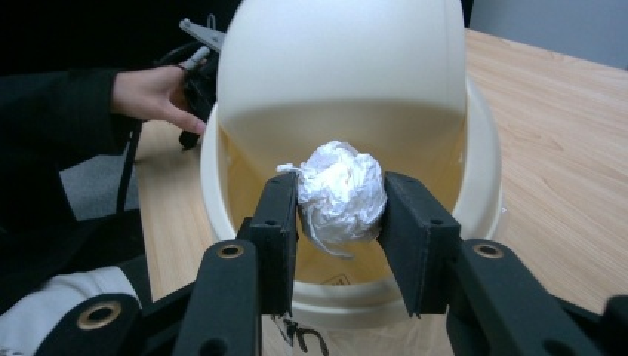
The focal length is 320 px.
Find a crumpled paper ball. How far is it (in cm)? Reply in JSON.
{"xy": [341, 195], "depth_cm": 8.8}
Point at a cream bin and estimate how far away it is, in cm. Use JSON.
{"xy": [480, 184], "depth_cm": 10.8}
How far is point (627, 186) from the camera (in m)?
0.279
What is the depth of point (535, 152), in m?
0.327
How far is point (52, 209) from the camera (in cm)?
40.5
